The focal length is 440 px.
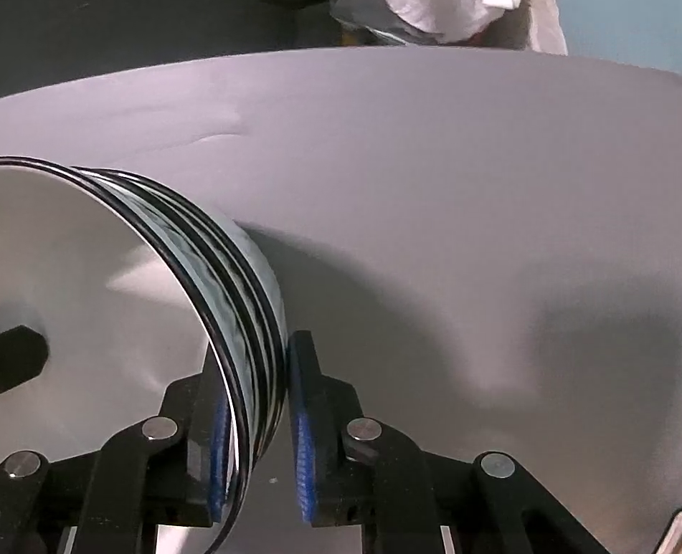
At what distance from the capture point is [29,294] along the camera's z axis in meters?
0.116

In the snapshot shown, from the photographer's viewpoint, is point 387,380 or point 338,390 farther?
point 387,380

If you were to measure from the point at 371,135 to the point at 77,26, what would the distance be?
440 mm

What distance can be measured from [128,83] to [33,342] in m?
0.128

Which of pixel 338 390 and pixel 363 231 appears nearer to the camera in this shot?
pixel 338 390

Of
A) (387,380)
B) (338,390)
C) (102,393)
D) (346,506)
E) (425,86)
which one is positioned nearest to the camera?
(346,506)

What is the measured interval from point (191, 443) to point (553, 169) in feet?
0.543

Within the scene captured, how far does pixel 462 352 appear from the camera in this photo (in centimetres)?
18.3

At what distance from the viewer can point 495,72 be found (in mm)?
161

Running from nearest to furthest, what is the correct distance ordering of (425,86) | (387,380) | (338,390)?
(338,390) < (425,86) < (387,380)

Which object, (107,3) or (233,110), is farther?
(107,3)

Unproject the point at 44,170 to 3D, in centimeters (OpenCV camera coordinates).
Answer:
(-6.3, -2.2, 7.7)

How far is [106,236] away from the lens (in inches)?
4.62

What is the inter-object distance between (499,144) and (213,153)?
0.121m

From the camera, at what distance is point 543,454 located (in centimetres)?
18.8

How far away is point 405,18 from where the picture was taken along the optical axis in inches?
20.09

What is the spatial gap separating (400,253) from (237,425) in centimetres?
10.7

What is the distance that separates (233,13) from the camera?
368 mm

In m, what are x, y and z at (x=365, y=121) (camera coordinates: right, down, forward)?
(0.011, -0.062, 0.170)

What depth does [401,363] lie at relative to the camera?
186mm

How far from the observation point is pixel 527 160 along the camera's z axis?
167mm

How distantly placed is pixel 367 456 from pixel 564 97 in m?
0.162

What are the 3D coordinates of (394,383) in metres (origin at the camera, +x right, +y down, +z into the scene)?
(0.024, 0.046, 0.188)
